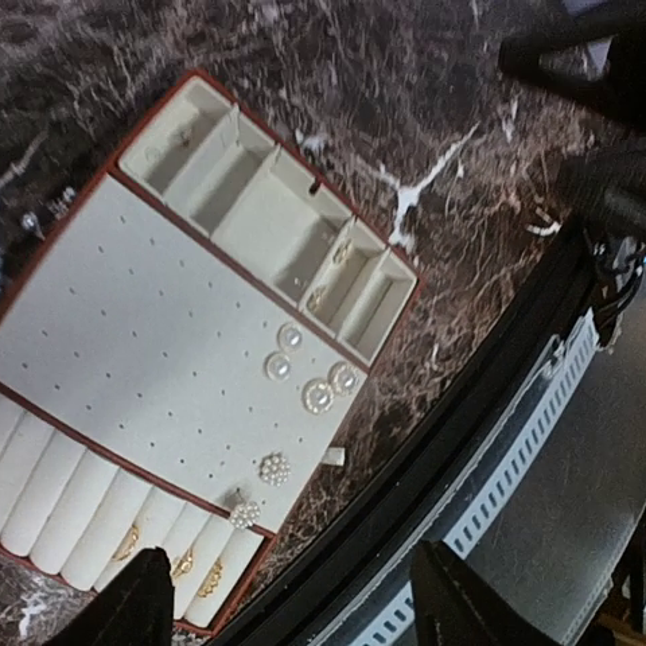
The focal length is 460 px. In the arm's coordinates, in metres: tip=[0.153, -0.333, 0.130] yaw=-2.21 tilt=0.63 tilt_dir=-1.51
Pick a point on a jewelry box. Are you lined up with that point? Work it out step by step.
Jewelry box: at (155, 390)
Where the gripper would land if it went straight down: (175, 455)
Gap right in the image: about -0.007 m
Gap up in the image: about 0.027 m
Image right, in the arm's axes = (cos(yaw), sin(yaw)) = (cos(-2.21), sin(-2.21)) = (-0.597, -0.803)
Image up, in the arm's axes = (-sin(yaw), cos(yaw)) = (0.803, -0.597)
Move = gap right * image right + gap up * image up = -0.007 * (-0.597, -0.803) + 0.027 * (0.803, -0.597) = (0.026, -0.010) m
Goal = tip + move = (0.153, -0.333) + (0.026, -0.010) = (0.179, -0.343) m
Distance to move = sqrt(0.026^2 + (-0.010)^2) = 0.028 m
Lined up (within 0.02 m)? 0.028 >= 0.02, so no
